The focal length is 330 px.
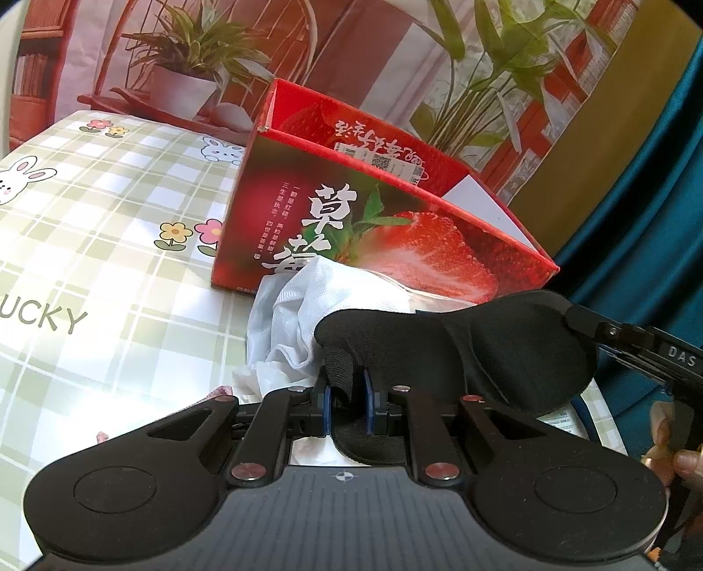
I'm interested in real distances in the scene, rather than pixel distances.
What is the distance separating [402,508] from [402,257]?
0.199 meters

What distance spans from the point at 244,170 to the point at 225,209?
14.3cm

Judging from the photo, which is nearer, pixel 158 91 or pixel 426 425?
pixel 426 425

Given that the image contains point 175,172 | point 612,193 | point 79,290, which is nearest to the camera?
point 79,290

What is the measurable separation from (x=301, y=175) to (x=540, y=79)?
0.581 m

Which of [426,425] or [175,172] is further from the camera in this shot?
[175,172]

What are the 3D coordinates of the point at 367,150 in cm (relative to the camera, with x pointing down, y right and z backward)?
(-18.3, 2.9, -37.9)

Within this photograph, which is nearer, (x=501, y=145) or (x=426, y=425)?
(x=426, y=425)

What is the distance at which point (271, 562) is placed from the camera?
0.037 m

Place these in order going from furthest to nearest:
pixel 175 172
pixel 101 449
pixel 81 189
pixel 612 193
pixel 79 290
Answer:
pixel 612 193 → pixel 175 172 → pixel 81 189 → pixel 79 290 → pixel 101 449

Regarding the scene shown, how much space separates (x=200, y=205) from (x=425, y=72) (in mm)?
437

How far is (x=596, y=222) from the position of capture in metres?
0.632

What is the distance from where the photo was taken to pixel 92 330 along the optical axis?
159mm

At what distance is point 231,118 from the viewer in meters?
0.497

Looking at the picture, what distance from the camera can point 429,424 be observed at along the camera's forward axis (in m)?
0.078

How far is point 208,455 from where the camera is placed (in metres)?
0.065

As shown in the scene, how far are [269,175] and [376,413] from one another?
0.144m

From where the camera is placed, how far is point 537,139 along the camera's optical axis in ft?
1.721

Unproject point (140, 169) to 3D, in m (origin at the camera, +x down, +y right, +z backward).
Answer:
(-0.136, -0.216, -0.283)

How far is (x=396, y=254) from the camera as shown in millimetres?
232

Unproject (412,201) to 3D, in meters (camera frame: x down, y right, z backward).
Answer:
(-0.062, 0.044, -0.203)

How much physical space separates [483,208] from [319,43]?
372mm

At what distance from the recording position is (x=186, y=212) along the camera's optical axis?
274 millimetres
